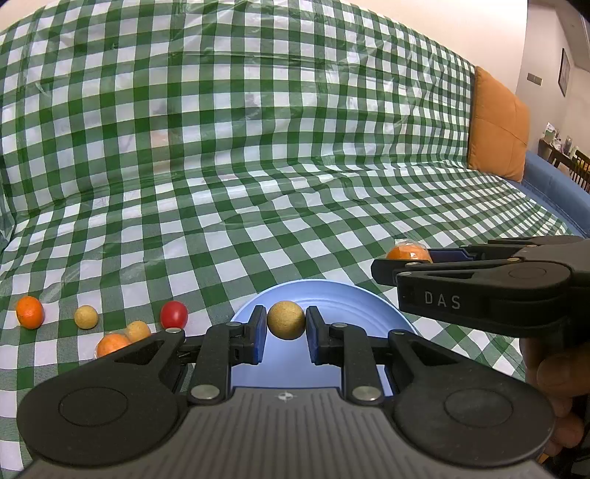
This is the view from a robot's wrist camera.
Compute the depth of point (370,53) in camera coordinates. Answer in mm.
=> 538 millimeters.
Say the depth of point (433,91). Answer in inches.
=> Depth: 26.8 inches.
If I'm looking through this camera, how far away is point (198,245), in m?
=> Estimated at 0.362 meters.
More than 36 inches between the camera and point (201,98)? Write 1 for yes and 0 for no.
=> 0
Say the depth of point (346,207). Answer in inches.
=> Estimated at 19.1 inches.
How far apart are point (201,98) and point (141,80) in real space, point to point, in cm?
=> 12.4 centimeters or so.
